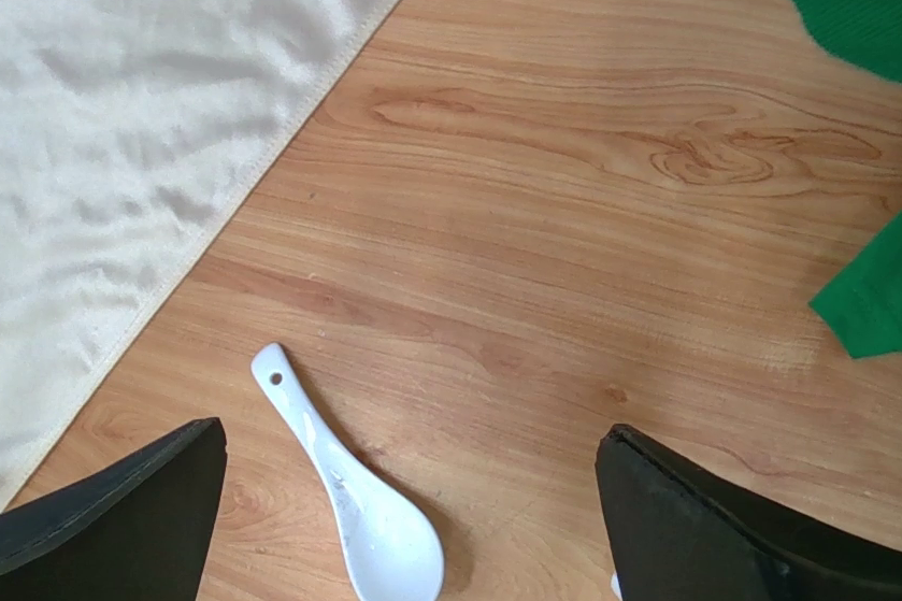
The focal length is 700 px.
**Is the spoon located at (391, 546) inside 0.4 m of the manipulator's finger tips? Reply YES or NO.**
YES

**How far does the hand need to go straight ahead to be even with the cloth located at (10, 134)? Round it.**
25 cm

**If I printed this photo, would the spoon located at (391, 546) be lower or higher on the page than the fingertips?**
lower

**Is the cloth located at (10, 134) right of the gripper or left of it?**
left

